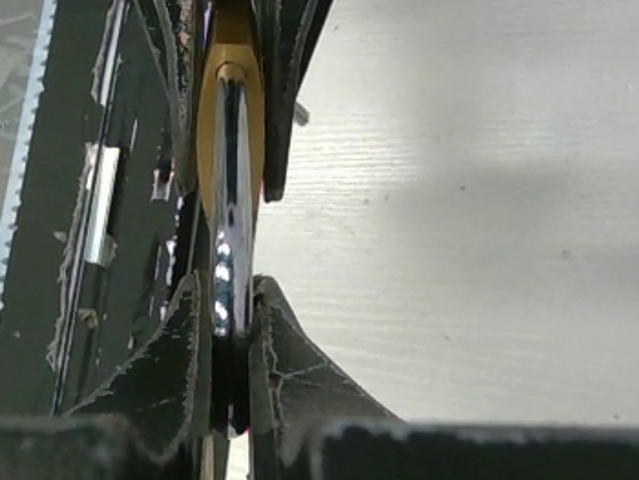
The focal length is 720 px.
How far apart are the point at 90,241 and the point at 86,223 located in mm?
11

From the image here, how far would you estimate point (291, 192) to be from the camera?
37.4 cm

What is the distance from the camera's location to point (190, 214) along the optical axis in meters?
0.397

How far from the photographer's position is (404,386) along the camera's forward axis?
0.338m

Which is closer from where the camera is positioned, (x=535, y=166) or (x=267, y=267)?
(x=535, y=166)

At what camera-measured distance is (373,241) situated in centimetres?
35.6

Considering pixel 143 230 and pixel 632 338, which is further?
pixel 143 230

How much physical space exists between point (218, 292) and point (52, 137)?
0.351 m

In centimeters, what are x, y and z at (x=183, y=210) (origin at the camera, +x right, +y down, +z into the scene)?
(-7.6, -1.6, 39.3)

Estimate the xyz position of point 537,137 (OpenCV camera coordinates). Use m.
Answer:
(0.101, -0.048, 0.342)

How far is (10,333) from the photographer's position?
0.406 m

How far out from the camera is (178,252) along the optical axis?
0.389m

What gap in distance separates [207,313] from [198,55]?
8.3cm

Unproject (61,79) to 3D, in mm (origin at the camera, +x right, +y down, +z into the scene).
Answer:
(-163, -101, 432)

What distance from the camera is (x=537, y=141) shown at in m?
0.341

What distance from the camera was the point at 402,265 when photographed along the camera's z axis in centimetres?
34.9

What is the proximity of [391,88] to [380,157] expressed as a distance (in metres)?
0.037

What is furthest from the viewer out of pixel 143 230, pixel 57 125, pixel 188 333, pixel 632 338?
pixel 57 125

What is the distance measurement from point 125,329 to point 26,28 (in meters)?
0.219

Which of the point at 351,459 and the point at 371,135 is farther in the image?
the point at 371,135

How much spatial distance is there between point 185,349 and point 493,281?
254 millimetres

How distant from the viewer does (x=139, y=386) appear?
0.284 ft

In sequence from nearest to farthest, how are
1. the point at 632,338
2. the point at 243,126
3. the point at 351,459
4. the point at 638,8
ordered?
1. the point at 351,459
2. the point at 243,126
3. the point at 632,338
4. the point at 638,8
